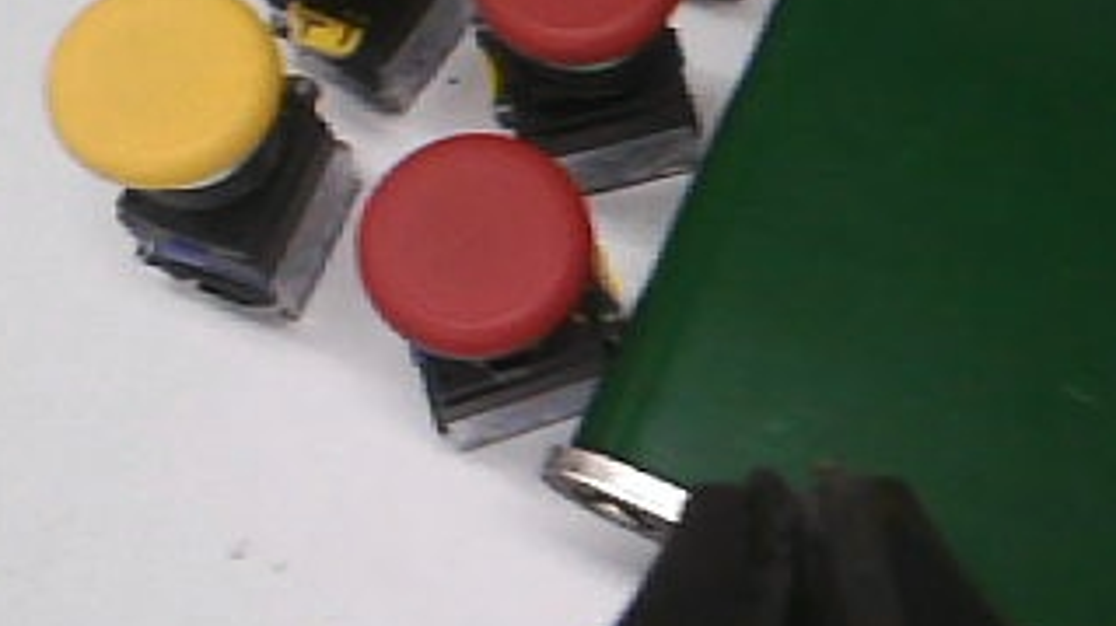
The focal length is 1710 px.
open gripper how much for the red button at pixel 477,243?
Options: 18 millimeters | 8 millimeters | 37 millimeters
37 millimeters
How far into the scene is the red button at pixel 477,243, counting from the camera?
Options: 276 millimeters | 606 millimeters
276 millimeters
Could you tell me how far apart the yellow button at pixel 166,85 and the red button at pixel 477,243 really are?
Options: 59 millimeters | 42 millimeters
59 millimeters
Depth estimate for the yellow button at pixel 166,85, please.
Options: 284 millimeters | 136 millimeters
284 millimeters
